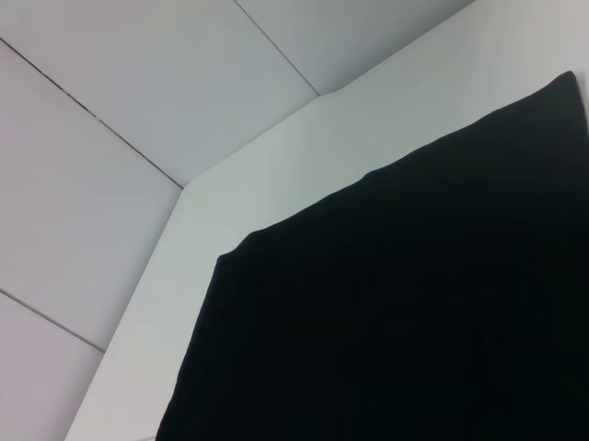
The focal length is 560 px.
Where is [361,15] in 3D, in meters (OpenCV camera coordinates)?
(0.090, -0.307, 0.833)

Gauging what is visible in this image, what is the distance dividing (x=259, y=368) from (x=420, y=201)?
0.792 feet

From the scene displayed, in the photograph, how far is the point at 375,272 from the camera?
0.54 meters

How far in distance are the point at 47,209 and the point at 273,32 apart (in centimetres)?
49.3

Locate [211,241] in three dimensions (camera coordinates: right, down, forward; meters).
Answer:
(-0.151, 0.033, 0.938)

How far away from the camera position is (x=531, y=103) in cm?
52.7

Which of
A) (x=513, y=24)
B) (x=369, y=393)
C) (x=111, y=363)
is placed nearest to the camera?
(x=369, y=393)

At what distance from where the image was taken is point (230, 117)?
104.0 centimetres

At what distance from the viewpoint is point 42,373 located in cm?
89.2

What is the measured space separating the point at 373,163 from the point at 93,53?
1.865 feet

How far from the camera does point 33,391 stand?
87.1 centimetres

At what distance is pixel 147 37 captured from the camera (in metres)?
0.94

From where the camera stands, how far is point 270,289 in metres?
0.67

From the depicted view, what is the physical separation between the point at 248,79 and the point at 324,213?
0.38 m

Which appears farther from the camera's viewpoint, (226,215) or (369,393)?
(226,215)

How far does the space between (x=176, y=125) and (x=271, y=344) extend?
61.6 centimetres

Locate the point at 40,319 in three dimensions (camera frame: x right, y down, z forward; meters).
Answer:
(-0.424, 0.159, 0.915)

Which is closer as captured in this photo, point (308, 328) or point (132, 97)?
point (308, 328)

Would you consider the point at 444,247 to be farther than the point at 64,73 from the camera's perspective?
No

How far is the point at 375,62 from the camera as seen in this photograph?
0.88 m

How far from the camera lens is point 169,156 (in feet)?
3.80

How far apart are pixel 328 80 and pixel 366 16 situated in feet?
0.43

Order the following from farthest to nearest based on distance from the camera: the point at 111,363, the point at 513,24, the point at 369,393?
the point at 111,363, the point at 513,24, the point at 369,393
